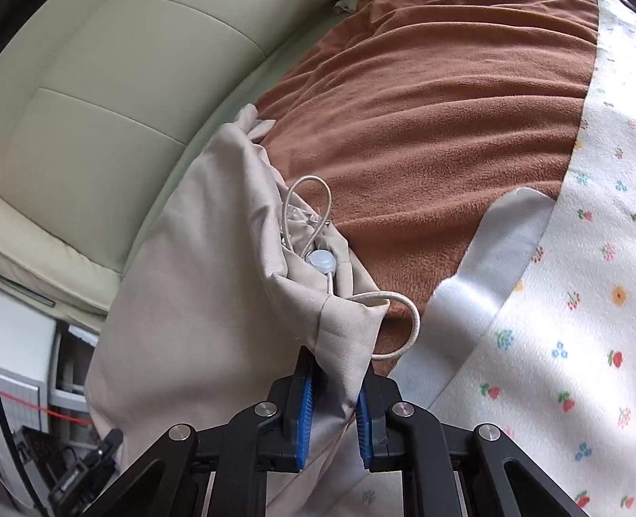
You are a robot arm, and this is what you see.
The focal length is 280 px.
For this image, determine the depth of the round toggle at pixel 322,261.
about 121 mm
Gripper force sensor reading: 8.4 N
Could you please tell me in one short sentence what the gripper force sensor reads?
The gripper force sensor reads 8.4 N.
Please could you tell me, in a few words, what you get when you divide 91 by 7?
It is 13.
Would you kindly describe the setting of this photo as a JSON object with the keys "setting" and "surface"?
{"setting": "indoors, beside a padded upholstered piece", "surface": "soft bedding or fabric layers"}
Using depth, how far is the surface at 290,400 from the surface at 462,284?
about 77 mm
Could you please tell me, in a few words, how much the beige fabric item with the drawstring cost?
Can't tell from the photo.
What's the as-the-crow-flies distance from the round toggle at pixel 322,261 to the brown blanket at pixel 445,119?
about 114 mm
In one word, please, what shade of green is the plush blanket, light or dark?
Brown
